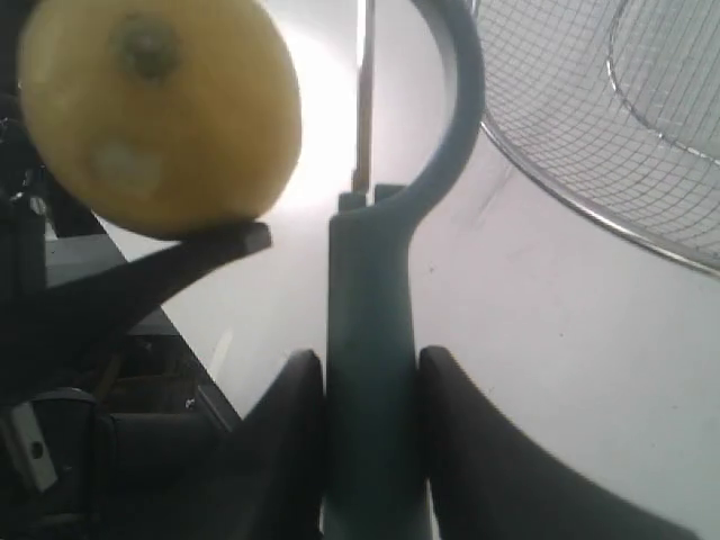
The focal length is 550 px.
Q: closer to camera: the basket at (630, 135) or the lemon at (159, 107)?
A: Should be the lemon.
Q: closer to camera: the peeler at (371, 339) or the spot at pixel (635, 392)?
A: Should be the peeler at (371, 339).
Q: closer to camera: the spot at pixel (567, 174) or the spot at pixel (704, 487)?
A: Should be the spot at pixel (704, 487).
